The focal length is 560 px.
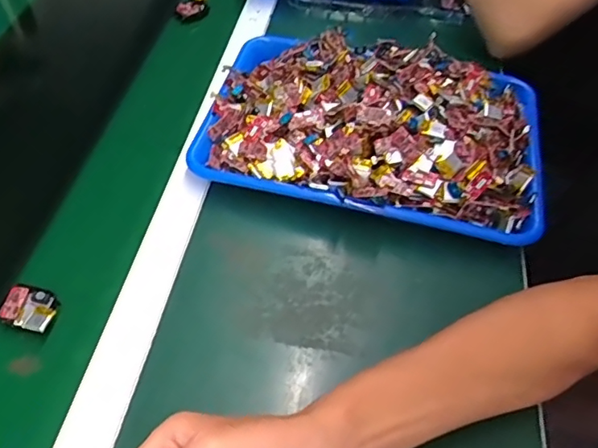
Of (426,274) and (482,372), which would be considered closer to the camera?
(482,372)

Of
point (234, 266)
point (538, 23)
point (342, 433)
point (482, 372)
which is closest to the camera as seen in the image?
point (342, 433)

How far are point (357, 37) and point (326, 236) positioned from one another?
395 millimetres

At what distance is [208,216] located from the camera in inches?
20.26

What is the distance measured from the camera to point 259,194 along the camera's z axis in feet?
1.714

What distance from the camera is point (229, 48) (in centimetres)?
72.0

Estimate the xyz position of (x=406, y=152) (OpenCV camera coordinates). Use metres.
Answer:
(0.095, -0.064, 0.510)

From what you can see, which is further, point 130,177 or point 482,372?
point 130,177

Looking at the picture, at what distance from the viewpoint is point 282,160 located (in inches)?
20.94

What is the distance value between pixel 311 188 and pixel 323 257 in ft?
0.214

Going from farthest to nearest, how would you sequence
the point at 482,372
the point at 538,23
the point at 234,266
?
1. the point at 538,23
2. the point at 234,266
3. the point at 482,372

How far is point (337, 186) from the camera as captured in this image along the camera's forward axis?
512 mm

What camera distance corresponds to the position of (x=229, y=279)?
47.7cm

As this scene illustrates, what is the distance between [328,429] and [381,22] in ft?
1.952

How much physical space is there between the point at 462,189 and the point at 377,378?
8.95 inches

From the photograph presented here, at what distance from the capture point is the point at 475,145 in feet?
1.708

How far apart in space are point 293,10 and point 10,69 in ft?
3.108

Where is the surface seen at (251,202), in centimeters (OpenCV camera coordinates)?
(-4.5, -2.1, 52.4)

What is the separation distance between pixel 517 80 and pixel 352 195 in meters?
0.275

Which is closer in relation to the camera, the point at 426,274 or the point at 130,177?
the point at 426,274

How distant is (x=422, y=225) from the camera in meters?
0.506

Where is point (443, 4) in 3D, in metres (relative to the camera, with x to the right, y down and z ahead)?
(0.198, -0.303, 0.798)

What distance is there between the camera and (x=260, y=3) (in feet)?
2.497
